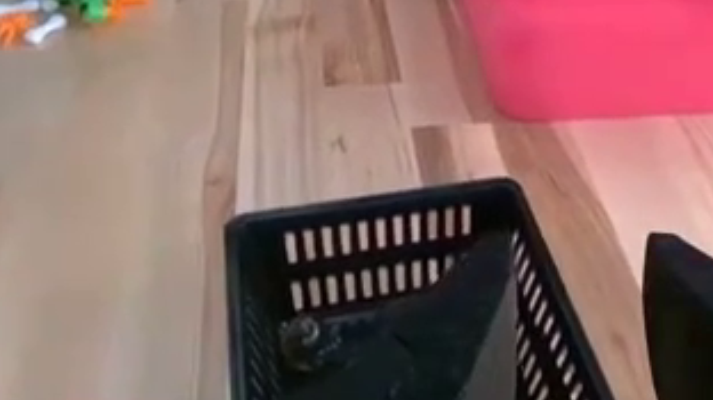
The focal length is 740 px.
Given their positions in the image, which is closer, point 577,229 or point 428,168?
point 577,229

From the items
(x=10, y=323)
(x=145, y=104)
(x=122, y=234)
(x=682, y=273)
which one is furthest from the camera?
(x=145, y=104)

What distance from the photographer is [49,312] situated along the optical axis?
1.081 ft

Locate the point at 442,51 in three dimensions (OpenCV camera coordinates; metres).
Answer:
(0.053, -0.091, 0.451)

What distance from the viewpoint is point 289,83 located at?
43.1 centimetres

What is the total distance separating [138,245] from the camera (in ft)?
1.153

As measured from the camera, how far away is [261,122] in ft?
1.337

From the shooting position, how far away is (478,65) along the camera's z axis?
44.1 cm

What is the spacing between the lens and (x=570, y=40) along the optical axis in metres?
0.361

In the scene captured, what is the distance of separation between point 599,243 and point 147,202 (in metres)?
0.211

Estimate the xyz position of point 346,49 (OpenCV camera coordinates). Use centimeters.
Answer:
(-0.5, -9.1, 45.4)

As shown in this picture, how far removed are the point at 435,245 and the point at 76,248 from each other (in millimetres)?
156

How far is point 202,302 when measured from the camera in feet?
1.076

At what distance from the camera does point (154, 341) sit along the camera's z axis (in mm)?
317

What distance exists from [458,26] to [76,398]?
29.7 centimetres

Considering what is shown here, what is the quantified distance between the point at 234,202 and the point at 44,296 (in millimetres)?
83

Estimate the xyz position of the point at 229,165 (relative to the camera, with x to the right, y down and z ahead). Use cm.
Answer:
(-6.0, -1.8, 38.6)

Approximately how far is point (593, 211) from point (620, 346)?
0.077 meters

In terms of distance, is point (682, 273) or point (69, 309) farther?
point (69, 309)

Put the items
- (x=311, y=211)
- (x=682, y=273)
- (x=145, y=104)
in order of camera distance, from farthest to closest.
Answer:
1. (x=145, y=104)
2. (x=311, y=211)
3. (x=682, y=273)

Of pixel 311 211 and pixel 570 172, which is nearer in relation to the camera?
pixel 311 211

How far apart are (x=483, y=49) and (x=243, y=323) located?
0.764 ft

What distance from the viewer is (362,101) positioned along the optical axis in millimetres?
418
